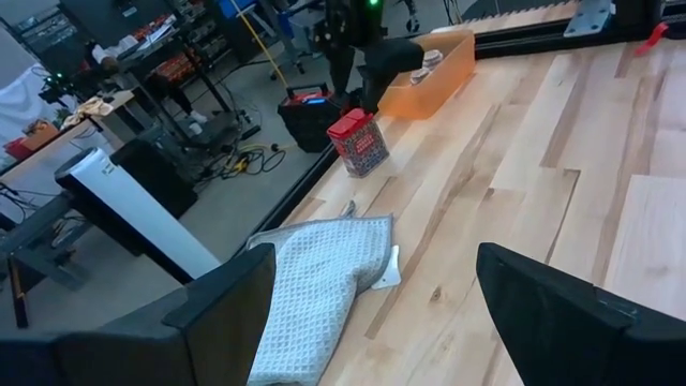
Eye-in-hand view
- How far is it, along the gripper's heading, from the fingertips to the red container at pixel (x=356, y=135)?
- Approximately 0.414 m
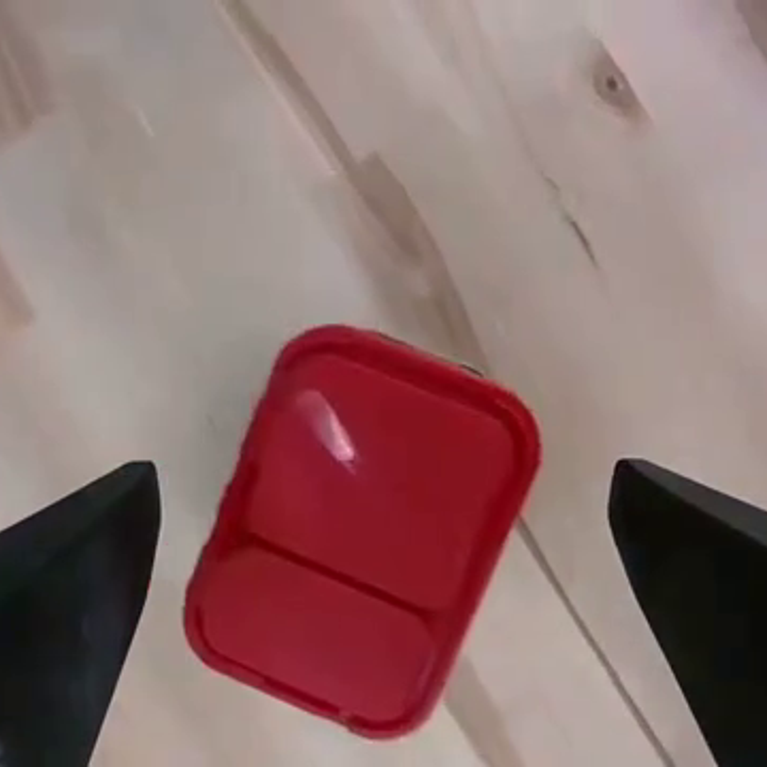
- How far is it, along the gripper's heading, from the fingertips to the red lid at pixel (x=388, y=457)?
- Approximately 0.007 m
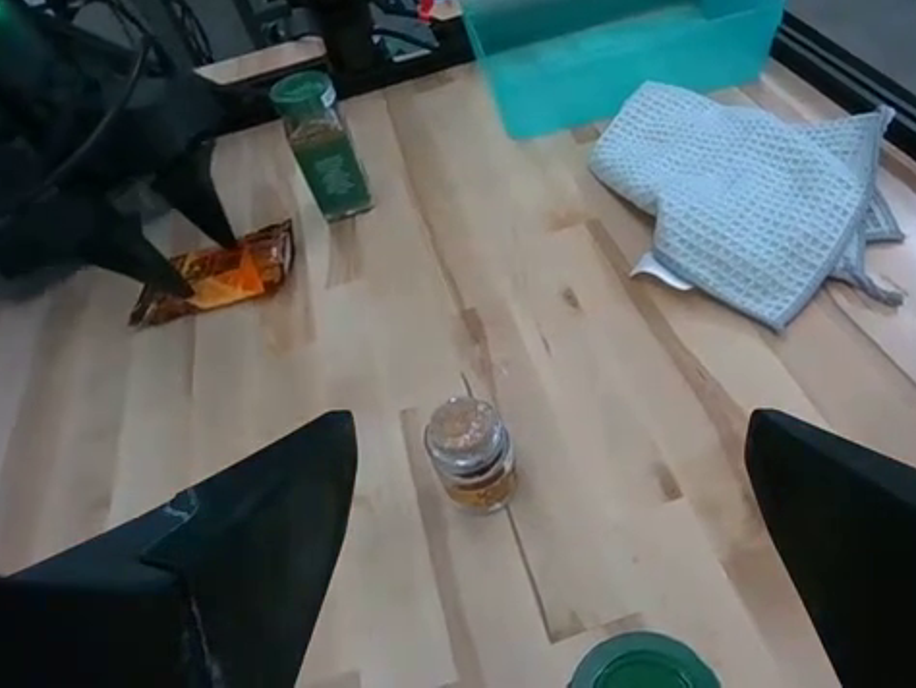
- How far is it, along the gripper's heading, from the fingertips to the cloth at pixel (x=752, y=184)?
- Approximately 0.339 m
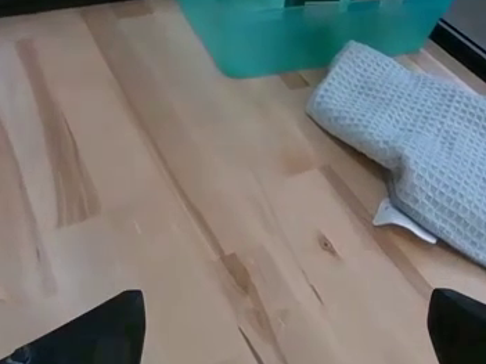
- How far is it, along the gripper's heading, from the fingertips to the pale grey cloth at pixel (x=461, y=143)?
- Approximately 0.268 m
